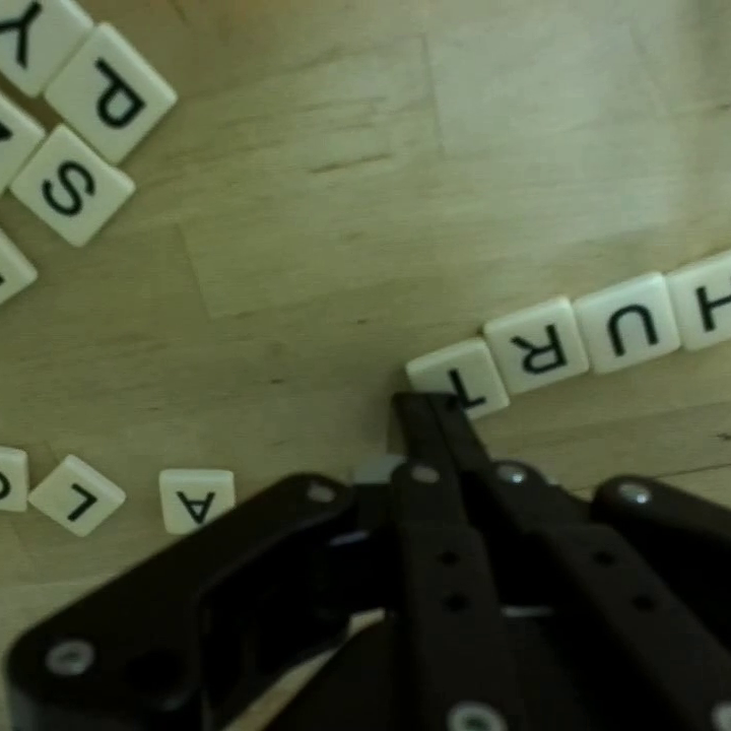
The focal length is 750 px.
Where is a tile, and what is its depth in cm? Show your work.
Location: (111, 94)
Endpoints: (75, 128), (143, 60)
Size in pixels = sqrt((143 - 75)**2 + (128 - 60)**2) = 96 px
True size ~ 1.9 cm
Depth = focal length * true size / size in pixels = 750 * 1.9 / 96 = 14.8 cm
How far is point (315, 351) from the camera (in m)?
0.170
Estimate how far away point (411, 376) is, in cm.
17.0
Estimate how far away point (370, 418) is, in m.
0.178
